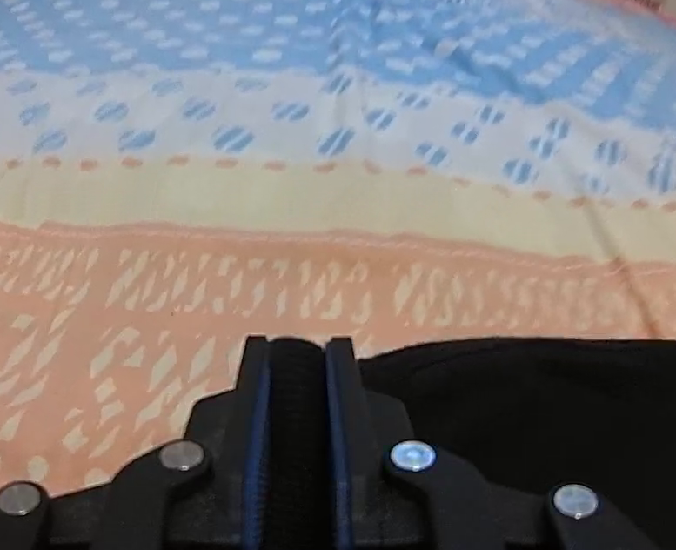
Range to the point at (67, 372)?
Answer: approximately 212 mm
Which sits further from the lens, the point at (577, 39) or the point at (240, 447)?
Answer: the point at (577, 39)
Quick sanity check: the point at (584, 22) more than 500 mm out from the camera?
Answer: yes
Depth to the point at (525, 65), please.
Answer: approximately 573 mm
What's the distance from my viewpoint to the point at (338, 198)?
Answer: approximately 325 mm
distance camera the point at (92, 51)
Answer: approximately 471 mm
